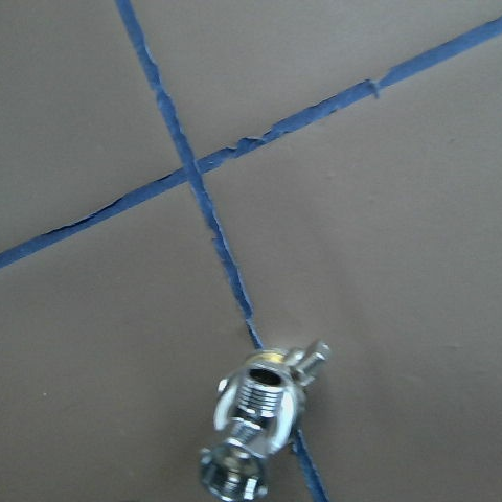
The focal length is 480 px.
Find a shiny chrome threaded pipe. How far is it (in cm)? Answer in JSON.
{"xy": [260, 397], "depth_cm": 21.3}
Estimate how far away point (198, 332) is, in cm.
31.7
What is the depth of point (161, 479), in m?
0.319
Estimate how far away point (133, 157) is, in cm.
33.0
